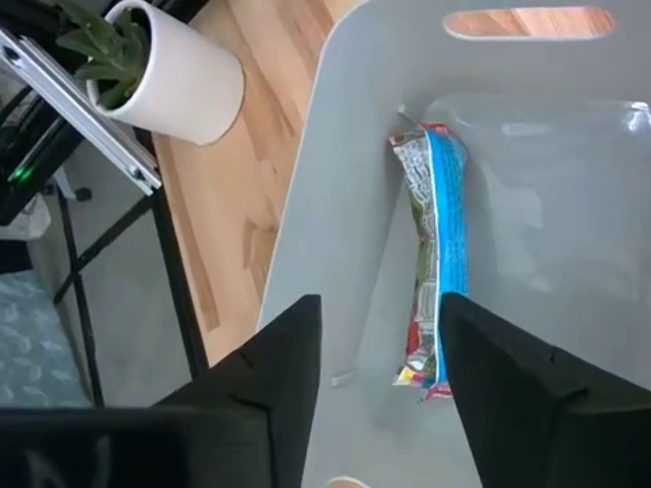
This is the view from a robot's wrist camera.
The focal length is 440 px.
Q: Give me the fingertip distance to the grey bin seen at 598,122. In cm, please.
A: 14.2cm
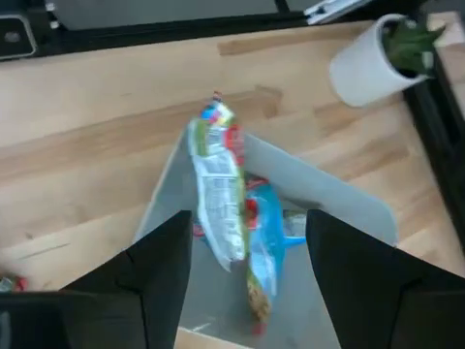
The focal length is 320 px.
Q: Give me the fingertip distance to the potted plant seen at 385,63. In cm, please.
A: 26.9cm
